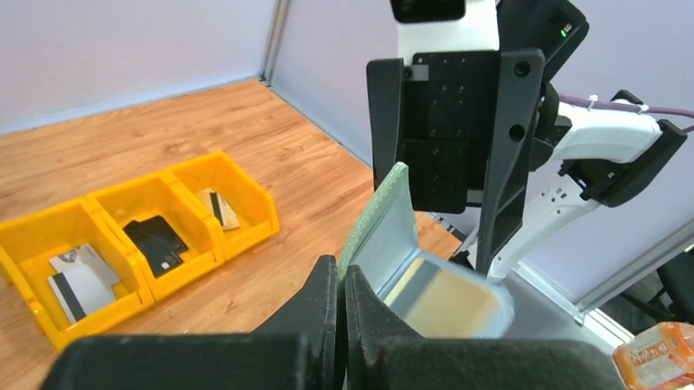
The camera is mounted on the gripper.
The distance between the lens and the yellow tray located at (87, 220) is 21.5 inches.
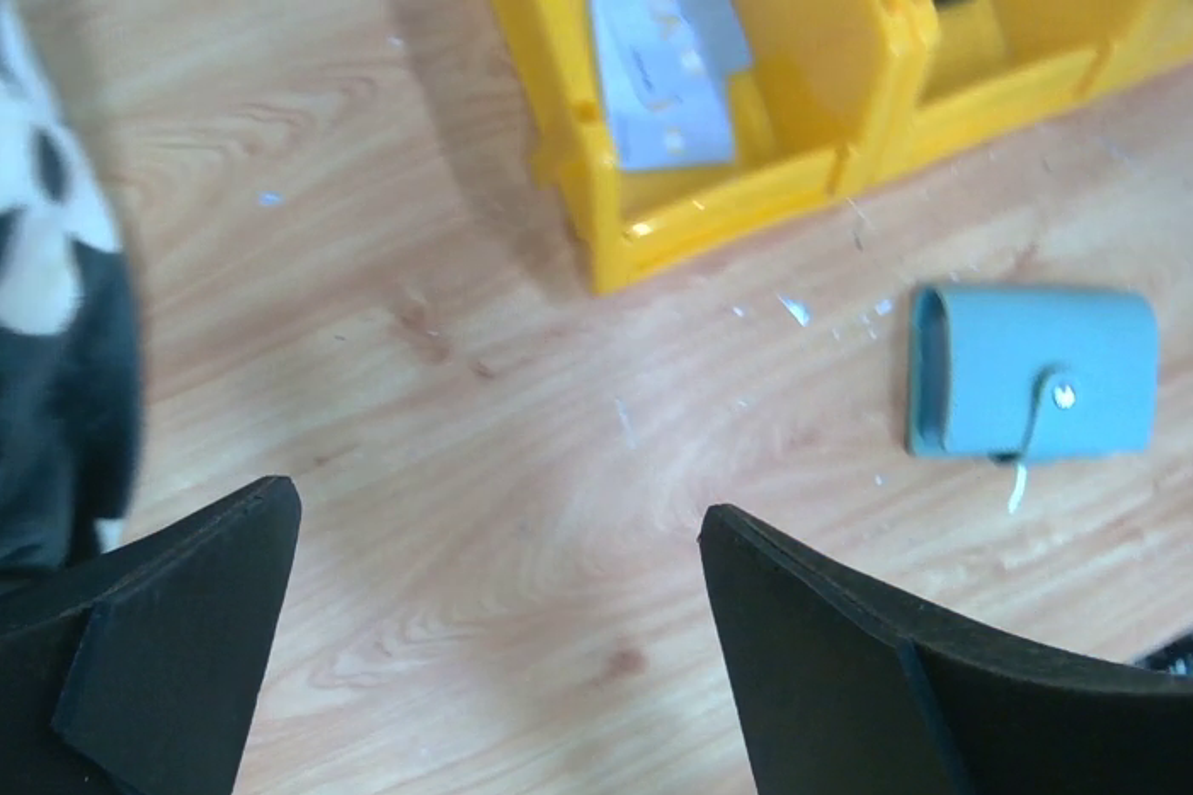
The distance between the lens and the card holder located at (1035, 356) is 12.4 inches.
